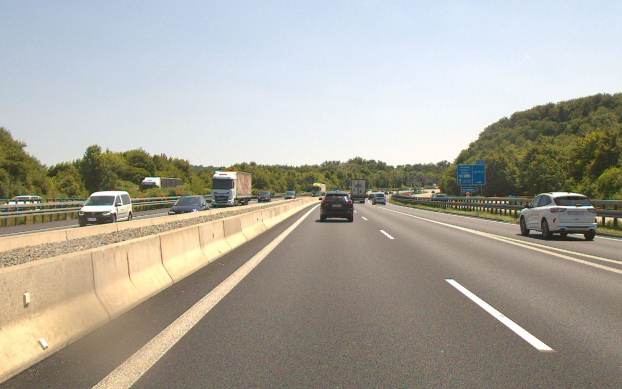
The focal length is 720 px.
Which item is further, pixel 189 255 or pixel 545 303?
pixel 189 255

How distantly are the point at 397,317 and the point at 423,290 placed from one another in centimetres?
271

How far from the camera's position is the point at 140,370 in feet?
21.0

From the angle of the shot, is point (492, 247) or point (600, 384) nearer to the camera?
point (600, 384)

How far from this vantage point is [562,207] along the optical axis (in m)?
24.7

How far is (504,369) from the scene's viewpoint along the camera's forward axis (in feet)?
21.0

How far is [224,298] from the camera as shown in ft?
35.4

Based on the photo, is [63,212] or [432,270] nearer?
[432,270]

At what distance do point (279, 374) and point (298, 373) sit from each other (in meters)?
0.19

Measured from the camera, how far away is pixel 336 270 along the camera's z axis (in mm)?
14737

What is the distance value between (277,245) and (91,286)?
13.6m

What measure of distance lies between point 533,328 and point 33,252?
25.8ft

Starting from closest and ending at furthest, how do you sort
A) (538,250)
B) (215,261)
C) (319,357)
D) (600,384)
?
(600,384) < (319,357) < (215,261) < (538,250)

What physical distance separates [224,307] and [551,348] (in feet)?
14.6

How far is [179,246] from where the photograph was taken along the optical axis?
13444 mm

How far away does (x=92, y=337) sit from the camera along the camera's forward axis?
7.83 m

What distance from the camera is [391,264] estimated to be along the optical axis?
15953 mm

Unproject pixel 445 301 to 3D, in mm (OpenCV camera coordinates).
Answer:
(1977, 1505, 10499)

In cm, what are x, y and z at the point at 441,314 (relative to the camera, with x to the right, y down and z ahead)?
(169, 148, 927)

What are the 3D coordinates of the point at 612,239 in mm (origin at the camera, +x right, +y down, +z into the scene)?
(10931, 1565, 25590)

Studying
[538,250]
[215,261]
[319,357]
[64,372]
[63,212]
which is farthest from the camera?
[63,212]

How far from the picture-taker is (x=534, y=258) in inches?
694

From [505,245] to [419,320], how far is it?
1431 centimetres
